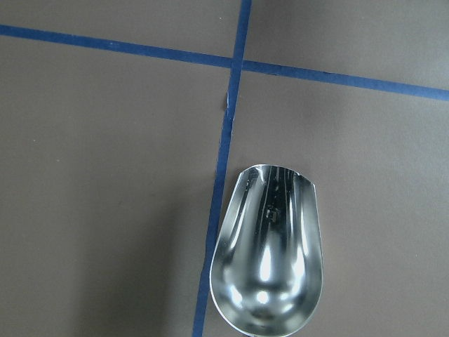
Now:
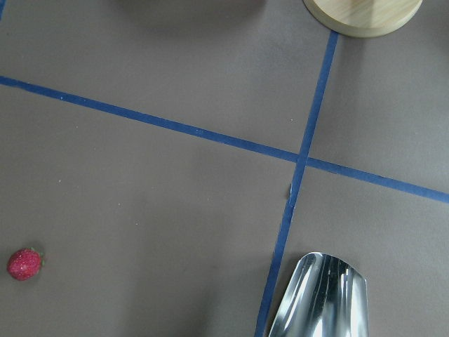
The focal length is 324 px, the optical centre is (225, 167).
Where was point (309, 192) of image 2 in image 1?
[248, 100]
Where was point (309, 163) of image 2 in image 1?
[245, 66]
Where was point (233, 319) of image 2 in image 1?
[180, 246]
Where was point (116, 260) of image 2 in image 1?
[42, 203]
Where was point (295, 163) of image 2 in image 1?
[229, 69]
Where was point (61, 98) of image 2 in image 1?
out of view
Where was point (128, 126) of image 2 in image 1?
[29, 49]
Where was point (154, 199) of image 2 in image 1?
[73, 129]
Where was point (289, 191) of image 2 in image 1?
[226, 101]
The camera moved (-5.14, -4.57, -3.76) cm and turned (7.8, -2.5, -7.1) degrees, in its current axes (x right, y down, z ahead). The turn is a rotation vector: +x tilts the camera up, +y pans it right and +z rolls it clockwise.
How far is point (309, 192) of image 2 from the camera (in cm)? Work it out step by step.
Same point in image 1: (248, 100)
Lens distortion: small
Corrected for the turn = (248, 100) rotated by (-7.8, 2.5, 7.1) degrees = (267, 149)
Shift in y = 149 − 192 = -43 px
Pixels from centre = 149 − 167 = -18 px
Depth = (focal length × move down − pixels from centre × move ahead) / shift = (324 × (-4.57) − (-18) × (-3.76)) / (-43) = (-1480.68 − 67.68) / (-43) = -1548.36 / (-43) = 36.0 cm
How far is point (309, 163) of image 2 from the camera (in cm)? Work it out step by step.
Same point in image 1: (245, 66)
Lens distortion: small
Corrected for the turn = (245, 66) rotated by (-7.8, 2.5, 7.1) degrees = (268, 116)
Shift in y = 116 − 163 = -47 px
Pixels from centre = 116 − 167 = -51 px
Depth = (focal length × move down − pixels from centre × move ahead) / shift = (324 × (-4.57) − (-51) × (-3.76)) / (-47) = (-1480.68 − 191.76) / (-47) = -1672.44 / (-47) = 35.6 cm
